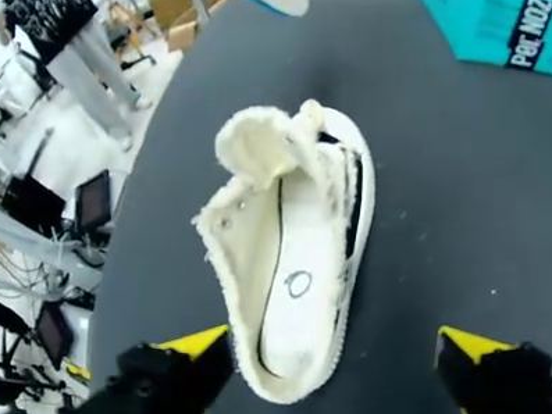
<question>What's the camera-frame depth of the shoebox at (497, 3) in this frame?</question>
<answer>Looks like 22.3cm.</answer>
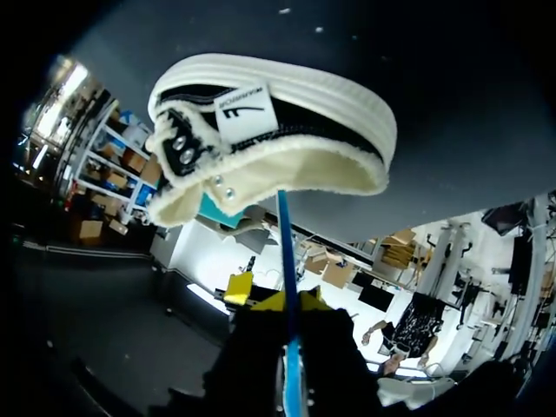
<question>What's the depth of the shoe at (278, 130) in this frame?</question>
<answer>Looks like 9.1cm.</answer>
